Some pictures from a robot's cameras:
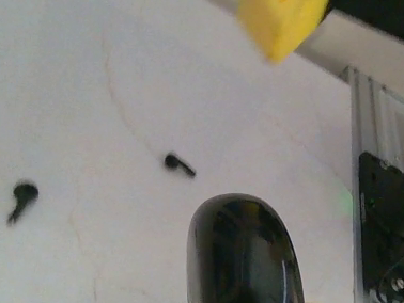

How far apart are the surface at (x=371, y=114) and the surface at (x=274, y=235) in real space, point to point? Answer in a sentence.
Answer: It comes to 23.4 inches.
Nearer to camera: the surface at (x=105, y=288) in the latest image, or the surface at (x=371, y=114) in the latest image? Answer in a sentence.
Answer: That's the surface at (x=105, y=288) in the latest image.
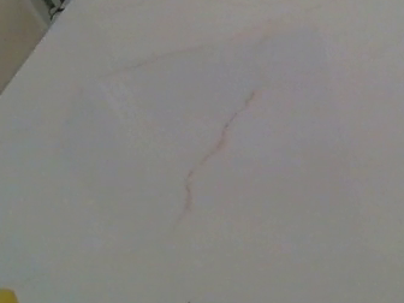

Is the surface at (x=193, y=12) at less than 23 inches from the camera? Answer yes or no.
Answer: yes
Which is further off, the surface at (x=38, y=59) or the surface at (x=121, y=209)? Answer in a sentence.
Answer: The more distant is the surface at (x=38, y=59).
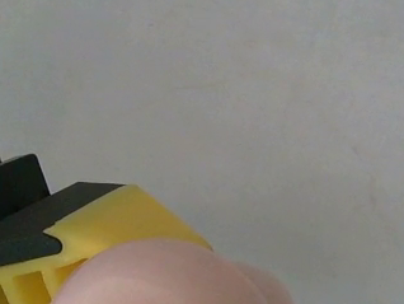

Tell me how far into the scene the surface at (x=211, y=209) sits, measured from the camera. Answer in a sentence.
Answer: It's about 11.2 inches away.
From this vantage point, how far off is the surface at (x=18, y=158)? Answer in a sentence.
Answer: I'd say 6.9 inches.
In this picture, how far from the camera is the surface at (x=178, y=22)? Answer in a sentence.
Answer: It's roughly 11.9 inches from the lens.
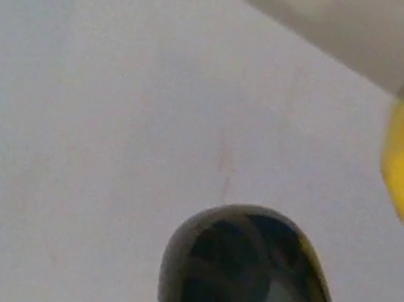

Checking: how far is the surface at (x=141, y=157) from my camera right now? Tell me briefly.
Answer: Approximately 13.9 inches.
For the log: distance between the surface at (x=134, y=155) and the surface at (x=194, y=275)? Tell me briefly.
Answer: Roughly 11.5 inches in a straight line.
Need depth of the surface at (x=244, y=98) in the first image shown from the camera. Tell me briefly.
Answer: About 20.0 inches.
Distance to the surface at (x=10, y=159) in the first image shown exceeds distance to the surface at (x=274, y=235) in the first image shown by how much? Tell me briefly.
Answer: by 10.0 inches
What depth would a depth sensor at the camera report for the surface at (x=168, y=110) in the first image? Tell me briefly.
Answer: Maybe 17.4 inches.
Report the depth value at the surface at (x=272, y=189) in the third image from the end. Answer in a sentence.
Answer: It's 8.4 inches away.
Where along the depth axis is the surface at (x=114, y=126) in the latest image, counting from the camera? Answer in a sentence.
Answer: That's 14.4 inches.
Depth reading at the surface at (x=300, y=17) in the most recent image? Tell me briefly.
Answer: Maybe 23.0 inches.
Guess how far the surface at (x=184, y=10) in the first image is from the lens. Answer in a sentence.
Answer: That's 22.6 inches.
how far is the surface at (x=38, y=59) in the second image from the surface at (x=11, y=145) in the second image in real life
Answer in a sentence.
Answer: It comes to 4.1 inches.
